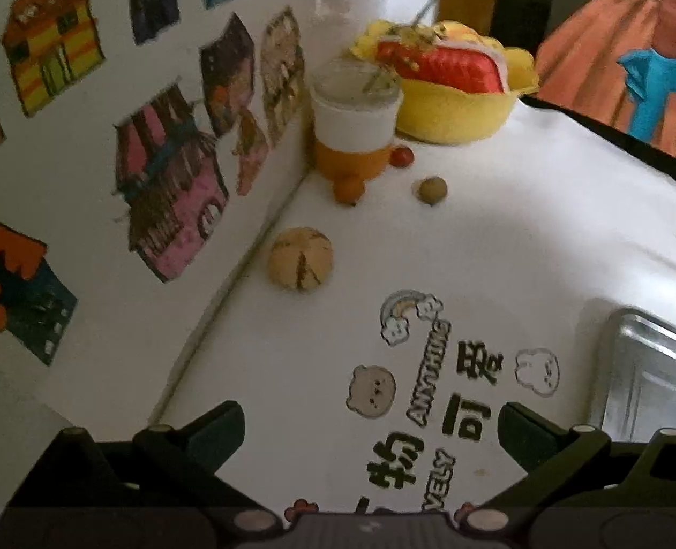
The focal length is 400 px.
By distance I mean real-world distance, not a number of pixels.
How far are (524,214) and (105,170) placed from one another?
14.78 inches

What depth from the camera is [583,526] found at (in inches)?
1.70

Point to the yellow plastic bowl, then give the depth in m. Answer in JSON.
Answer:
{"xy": [453, 108], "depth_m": 0.366}

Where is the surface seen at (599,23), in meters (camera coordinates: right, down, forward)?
(0.474, -0.494, 0.514)

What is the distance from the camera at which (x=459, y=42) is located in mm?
360

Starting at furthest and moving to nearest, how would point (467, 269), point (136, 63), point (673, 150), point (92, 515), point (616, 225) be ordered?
point (673, 150) > point (616, 225) > point (467, 269) > point (136, 63) > point (92, 515)

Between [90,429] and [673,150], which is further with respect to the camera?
[673,150]

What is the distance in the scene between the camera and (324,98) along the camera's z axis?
0.331 m

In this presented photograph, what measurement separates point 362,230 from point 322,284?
0.070 meters

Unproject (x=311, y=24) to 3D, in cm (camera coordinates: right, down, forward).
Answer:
(-2.8, -22.4, 30.3)

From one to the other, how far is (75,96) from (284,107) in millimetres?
203

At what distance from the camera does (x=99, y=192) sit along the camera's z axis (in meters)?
0.160

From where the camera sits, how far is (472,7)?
0.441 meters

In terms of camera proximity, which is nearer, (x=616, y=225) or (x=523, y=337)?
(x=523, y=337)

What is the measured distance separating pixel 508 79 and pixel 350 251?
290 millimetres

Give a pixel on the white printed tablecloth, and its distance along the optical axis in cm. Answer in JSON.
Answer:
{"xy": [500, 237], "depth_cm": 36.1}

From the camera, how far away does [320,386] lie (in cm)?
27.7

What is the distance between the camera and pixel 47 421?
0.157 m

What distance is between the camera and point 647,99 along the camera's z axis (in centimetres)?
57.7
